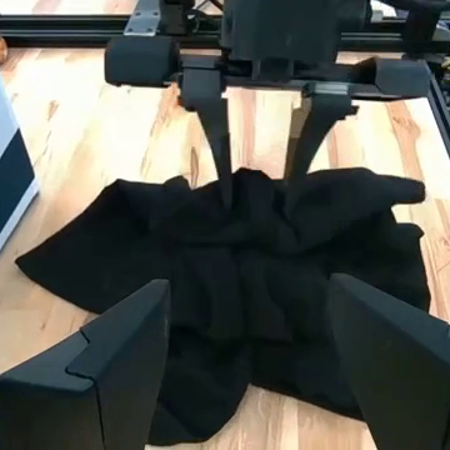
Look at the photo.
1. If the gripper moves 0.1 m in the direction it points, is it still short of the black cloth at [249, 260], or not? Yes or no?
Yes.
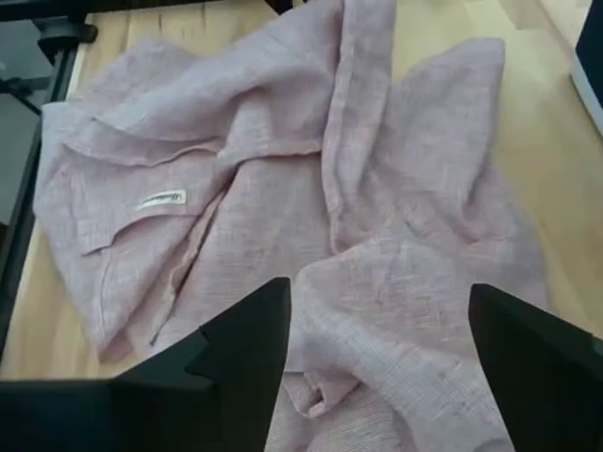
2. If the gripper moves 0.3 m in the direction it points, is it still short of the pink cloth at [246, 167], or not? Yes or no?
No.
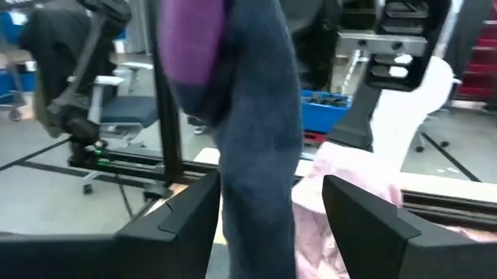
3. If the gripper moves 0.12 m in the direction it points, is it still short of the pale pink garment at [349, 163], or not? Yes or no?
Yes.
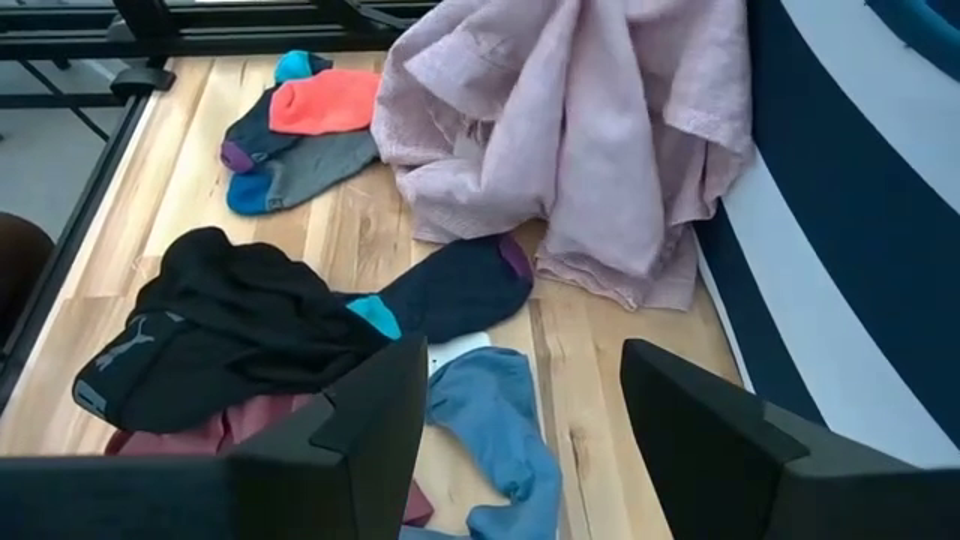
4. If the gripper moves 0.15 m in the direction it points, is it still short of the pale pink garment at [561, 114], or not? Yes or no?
Yes.
